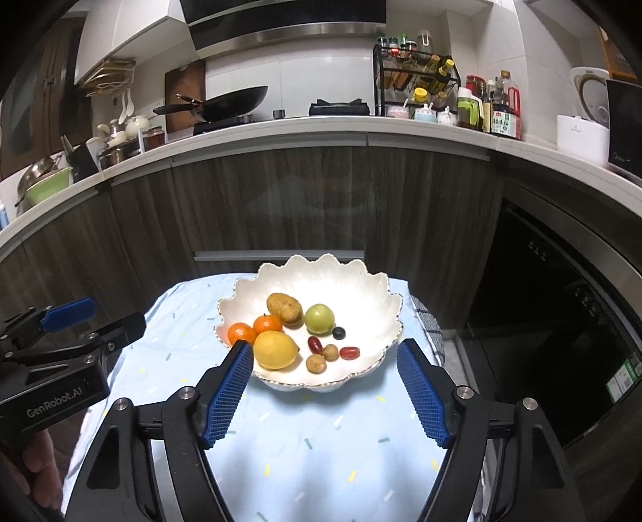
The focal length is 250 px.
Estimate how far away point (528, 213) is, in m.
0.430
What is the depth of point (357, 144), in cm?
55.6
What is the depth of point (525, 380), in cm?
42.8
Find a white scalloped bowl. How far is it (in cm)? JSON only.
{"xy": [360, 298], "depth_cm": 43.1}
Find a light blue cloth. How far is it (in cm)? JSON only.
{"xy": [348, 453], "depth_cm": 23.1}
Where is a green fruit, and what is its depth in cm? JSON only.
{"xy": [319, 318], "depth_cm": 37.4}
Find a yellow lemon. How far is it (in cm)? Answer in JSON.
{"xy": [275, 348], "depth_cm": 31.4}
